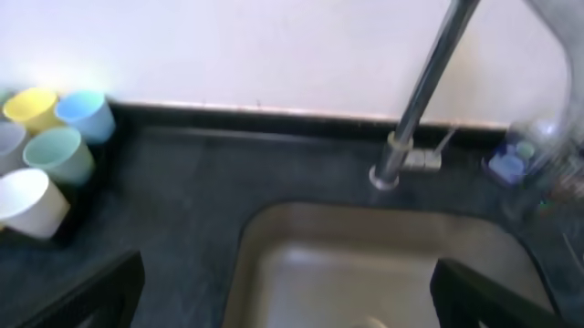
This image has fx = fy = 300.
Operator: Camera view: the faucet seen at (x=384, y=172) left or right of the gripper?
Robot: Right.
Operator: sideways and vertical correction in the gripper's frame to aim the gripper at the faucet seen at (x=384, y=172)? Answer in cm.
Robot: 14.2 centimetres to the right; 15.9 centimetres down.
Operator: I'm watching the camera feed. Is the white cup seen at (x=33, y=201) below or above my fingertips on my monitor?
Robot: Above.
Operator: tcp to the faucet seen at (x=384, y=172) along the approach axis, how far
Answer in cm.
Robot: 34.1 centimetres.
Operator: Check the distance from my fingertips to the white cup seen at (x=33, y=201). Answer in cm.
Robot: 43.4 centimetres.
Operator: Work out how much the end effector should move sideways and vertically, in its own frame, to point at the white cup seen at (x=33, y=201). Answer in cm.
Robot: 33.5 centimetres to the left; 14.7 centimetres down.
